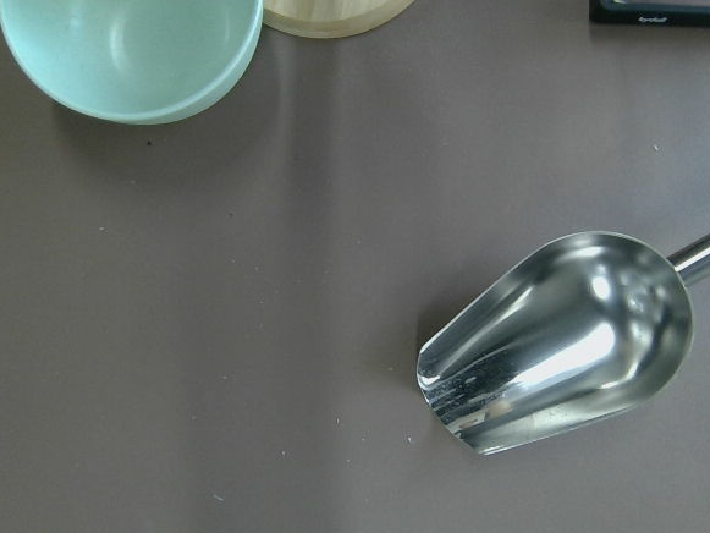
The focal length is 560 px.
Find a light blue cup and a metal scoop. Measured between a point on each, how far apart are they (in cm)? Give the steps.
Light blue cup: pixel (132, 61), depth ≈ 33.3 cm
Metal scoop: pixel (581, 333), depth ≈ 30.7 cm
Gap in the image plane ≈ 30.1 cm
Depth gap = 33.3 - 30.7 = 2.6 cm
Total distance = sqrt(gap in the image plane^2 + depth gap^2) = sqrt(30.1^2 + 2.6^2) = 30.2 cm
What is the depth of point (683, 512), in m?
0.331
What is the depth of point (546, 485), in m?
0.333
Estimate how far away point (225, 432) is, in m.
0.336
